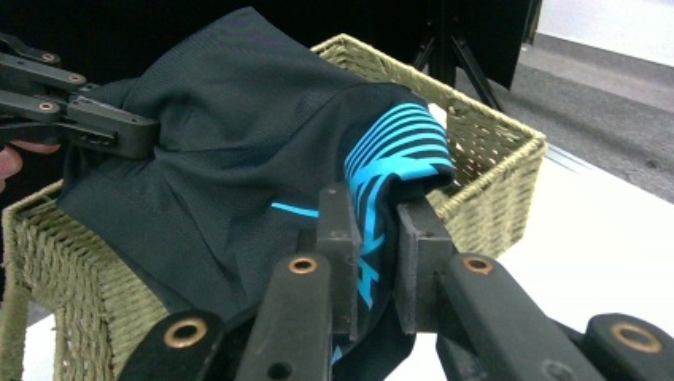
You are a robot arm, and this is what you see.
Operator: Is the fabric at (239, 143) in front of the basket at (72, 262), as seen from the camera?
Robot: yes
